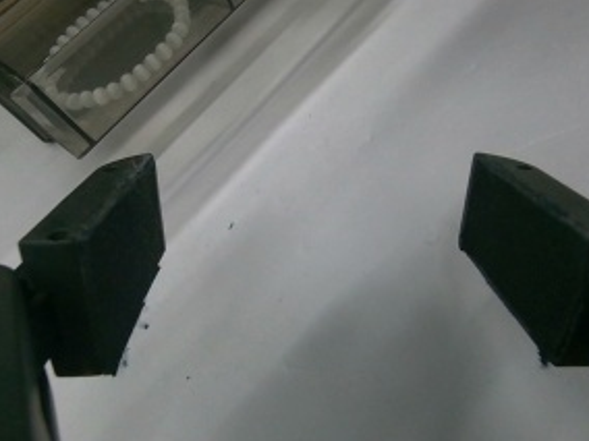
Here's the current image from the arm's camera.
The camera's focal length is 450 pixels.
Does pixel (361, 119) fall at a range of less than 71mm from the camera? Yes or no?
no

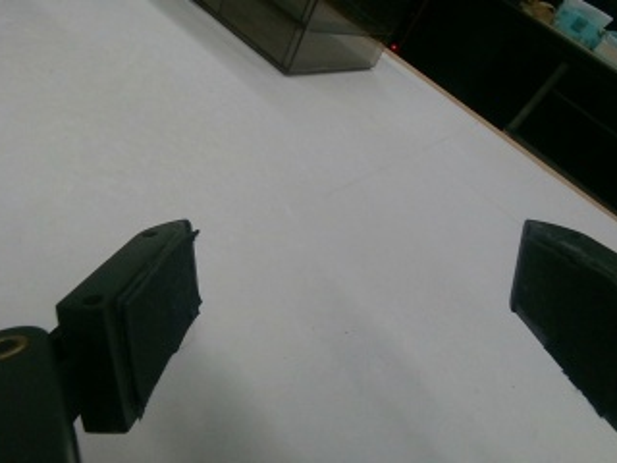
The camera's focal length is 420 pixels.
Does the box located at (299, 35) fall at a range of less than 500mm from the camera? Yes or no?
yes

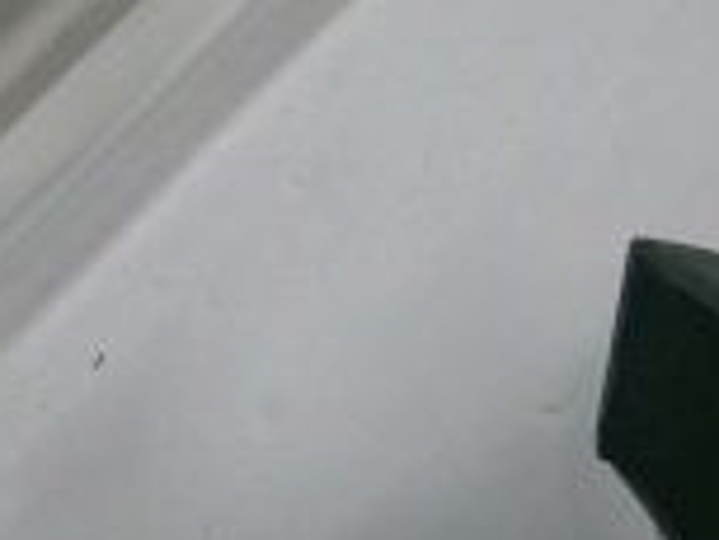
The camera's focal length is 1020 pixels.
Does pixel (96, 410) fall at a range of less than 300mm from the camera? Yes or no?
yes

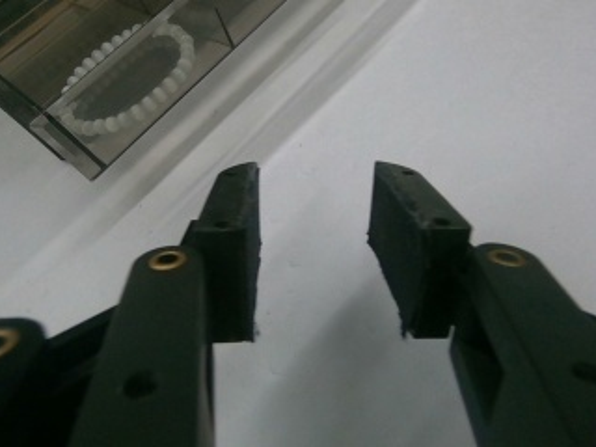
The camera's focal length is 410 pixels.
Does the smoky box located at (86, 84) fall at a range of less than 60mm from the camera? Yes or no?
no

